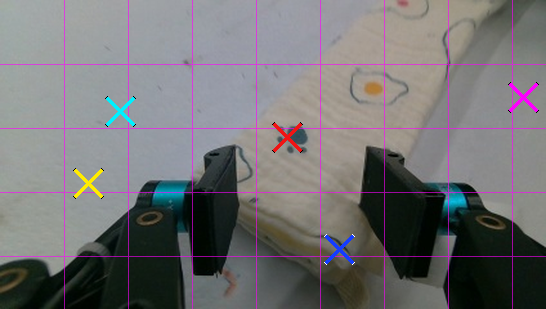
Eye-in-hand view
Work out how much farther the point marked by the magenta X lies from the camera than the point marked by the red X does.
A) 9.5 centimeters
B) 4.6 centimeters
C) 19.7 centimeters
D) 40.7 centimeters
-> B
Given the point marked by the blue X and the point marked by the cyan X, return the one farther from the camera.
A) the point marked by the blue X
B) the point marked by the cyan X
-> B
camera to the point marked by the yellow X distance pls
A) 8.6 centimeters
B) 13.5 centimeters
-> B
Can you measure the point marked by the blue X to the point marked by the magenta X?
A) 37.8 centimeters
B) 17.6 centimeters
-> B
